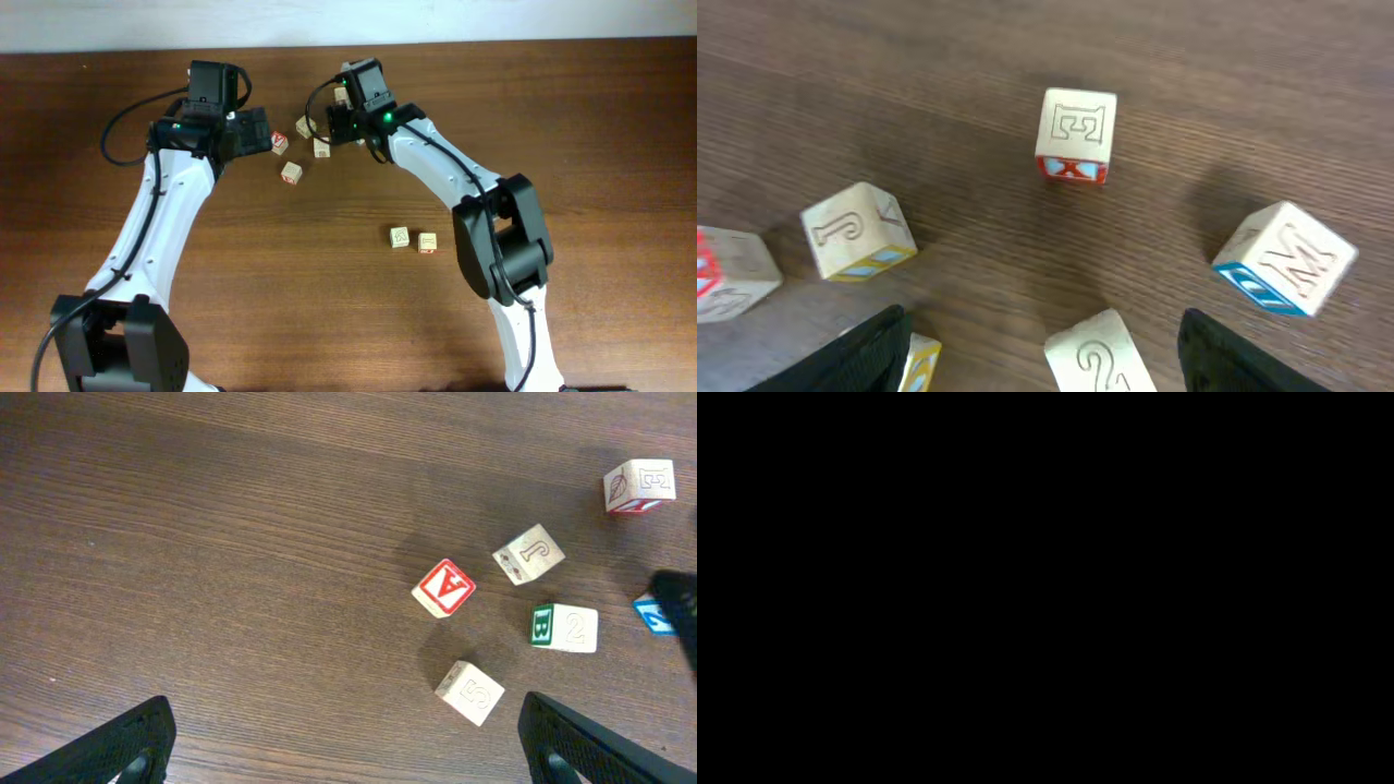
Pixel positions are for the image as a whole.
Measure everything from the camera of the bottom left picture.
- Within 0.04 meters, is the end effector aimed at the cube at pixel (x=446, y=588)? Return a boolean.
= false
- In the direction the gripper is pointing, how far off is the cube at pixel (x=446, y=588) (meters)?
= 0.149
